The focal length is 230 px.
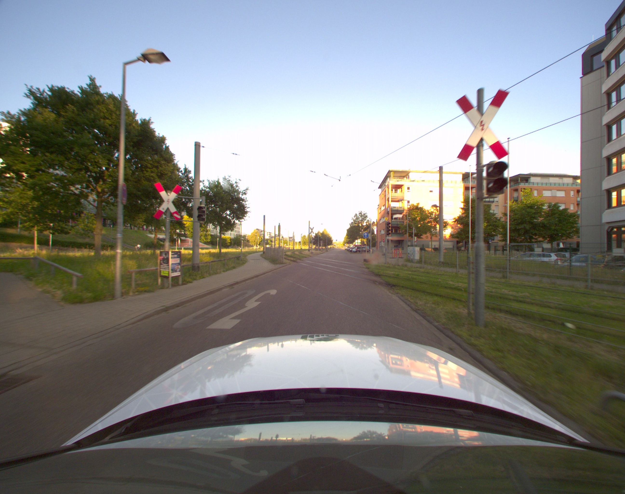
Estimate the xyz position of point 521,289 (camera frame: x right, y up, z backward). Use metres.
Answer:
(6.92, -1.46, -7.90)

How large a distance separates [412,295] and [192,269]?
11.2m

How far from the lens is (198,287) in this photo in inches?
322

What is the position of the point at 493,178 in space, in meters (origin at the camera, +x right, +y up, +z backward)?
(3.07, 1.16, -4.06)

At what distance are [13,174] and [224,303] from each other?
15.4 metres

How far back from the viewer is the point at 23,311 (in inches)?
196

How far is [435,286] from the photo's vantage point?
8.44 metres

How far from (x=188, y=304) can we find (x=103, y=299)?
2119 millimetres

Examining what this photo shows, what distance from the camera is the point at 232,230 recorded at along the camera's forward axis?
3358 cm

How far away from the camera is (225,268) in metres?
14.1

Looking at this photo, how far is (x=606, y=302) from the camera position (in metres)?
6.02

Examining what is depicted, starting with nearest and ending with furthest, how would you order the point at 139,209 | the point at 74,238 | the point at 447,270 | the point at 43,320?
the point at 43,320 < the point at 447,270 < the point at 139,209 < the point at 74,238

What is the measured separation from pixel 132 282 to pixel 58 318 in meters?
2.81

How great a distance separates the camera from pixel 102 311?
5.20 metres

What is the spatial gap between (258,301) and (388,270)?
9081 mm

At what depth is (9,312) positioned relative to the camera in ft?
16.0

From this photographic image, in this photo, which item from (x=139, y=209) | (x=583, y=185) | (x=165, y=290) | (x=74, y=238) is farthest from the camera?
(x=74, y=238)

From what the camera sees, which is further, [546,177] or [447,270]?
[546,177]

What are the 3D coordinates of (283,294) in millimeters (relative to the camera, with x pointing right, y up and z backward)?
(-1056, -1549, -7480)

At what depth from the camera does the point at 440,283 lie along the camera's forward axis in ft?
30.3

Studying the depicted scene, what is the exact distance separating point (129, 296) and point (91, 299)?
2.56 feet

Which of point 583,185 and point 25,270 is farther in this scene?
point 583,185
